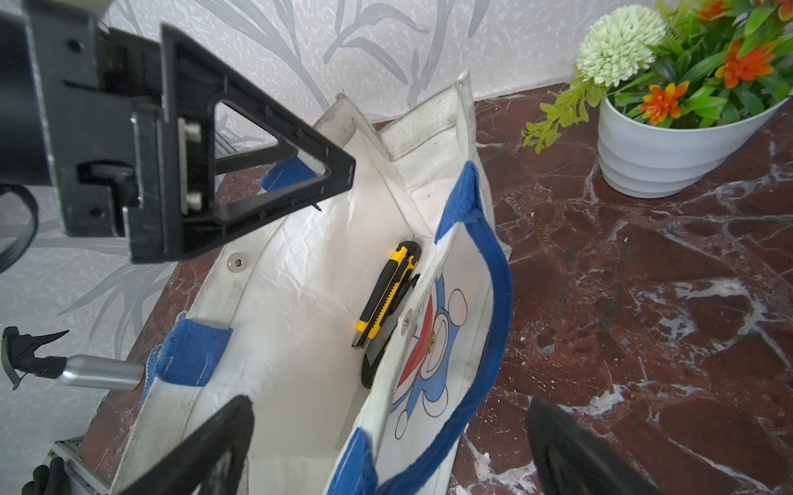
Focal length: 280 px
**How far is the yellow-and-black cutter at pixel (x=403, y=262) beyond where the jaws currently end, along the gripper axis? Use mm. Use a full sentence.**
In the pointing direction, the distance still to close between the jaws and the yellow-and-black cutter is 276 mm.

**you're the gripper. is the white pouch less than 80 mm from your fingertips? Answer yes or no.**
No

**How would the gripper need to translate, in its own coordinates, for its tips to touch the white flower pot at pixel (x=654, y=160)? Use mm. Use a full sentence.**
Reaching the white flower pot means the fingers travel 260 mm right, 39 mm up and 220 mm forward.

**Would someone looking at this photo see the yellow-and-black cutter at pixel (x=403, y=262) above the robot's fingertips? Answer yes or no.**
Yes.

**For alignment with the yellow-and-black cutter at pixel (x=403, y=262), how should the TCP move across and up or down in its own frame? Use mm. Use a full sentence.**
The alignment correction needed for the yellow-and-black cutter at pixel (x=403, y=262) in the gripper's frame is 20 mm right and 99 mm down.

